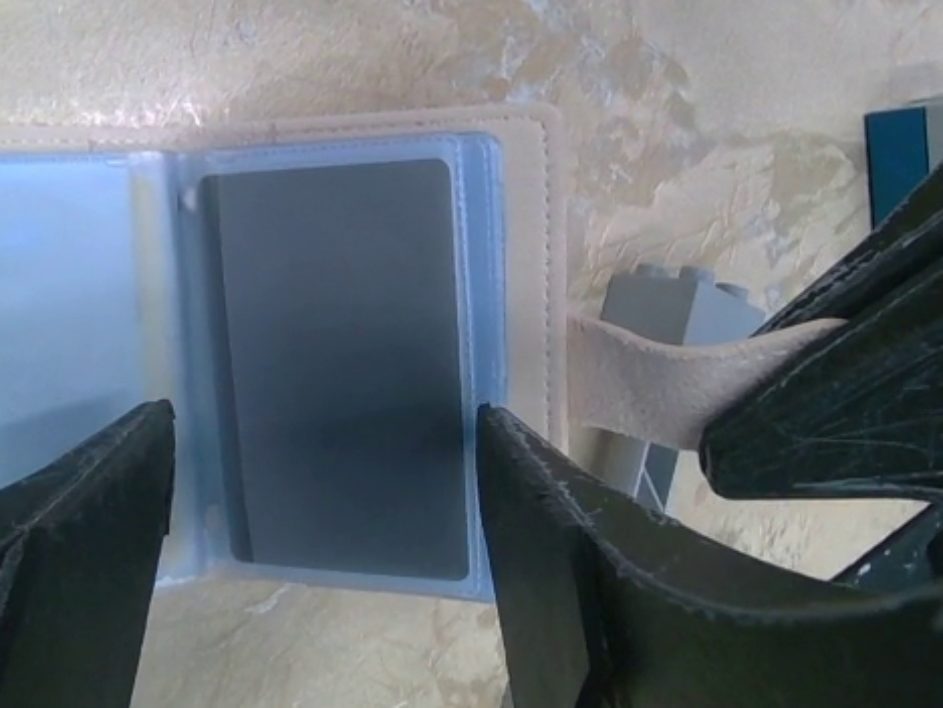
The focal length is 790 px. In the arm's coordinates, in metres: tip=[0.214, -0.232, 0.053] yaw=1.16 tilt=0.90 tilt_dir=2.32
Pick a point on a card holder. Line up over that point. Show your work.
Card holder: at (305, 295)
Where the gripper would land: (291, 409)
Offset right in the image ≈ 0.002 m
Offset up in the image ≈ 0.024 m
Image right, in the arm's axes = (cos(yaw), sin(yaw)) = (cos(1.16), sin(1.16)) = (0.399, 0.917)
Image up, in the arm's axes = (-sin(yaw), cos(yaw)) = (-0.917, 0.399)
Move = offset right × image right + offset up × image up = 0.002 × (0.399, 0.917) + 0.024 × (-0.917, 0.399) = (-0.021, 0.011) m
Target = tip + move = (0.214, -0.232) + (-0.021, 0.011) = (0.193, -0.221) m
Length of the move = √((-0.021)² + 0.011²) = 0.024 m
Lined up before the move (within 0.02 m)? 0.024 ≥ 0.02, so no
